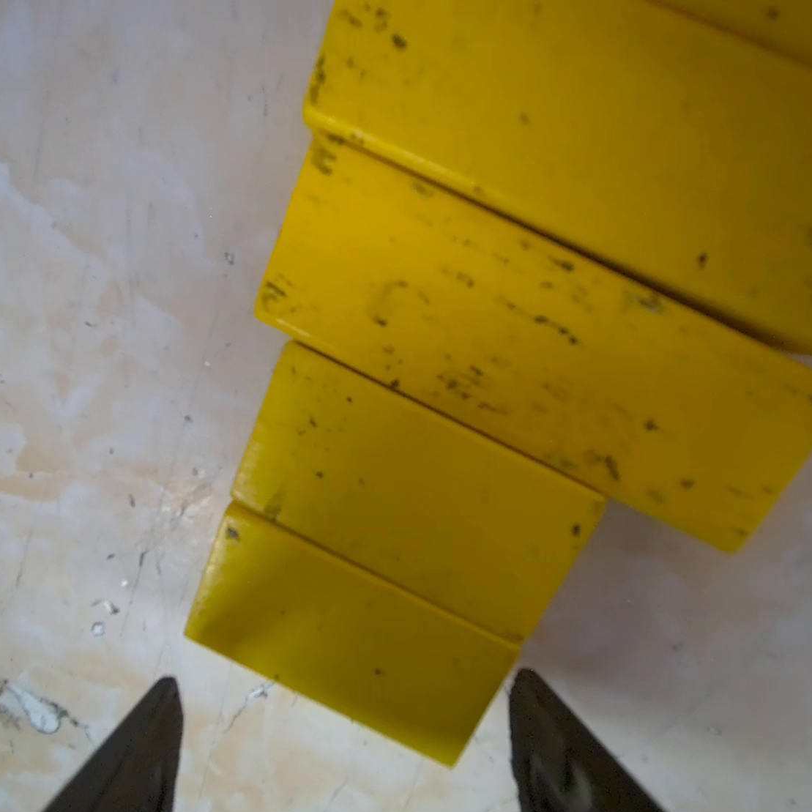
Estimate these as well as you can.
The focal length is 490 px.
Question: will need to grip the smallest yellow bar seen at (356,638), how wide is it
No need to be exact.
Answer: 3 cm

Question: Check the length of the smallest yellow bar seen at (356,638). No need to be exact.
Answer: 6 cm

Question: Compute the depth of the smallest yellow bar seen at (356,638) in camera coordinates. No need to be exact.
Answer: 10 cm

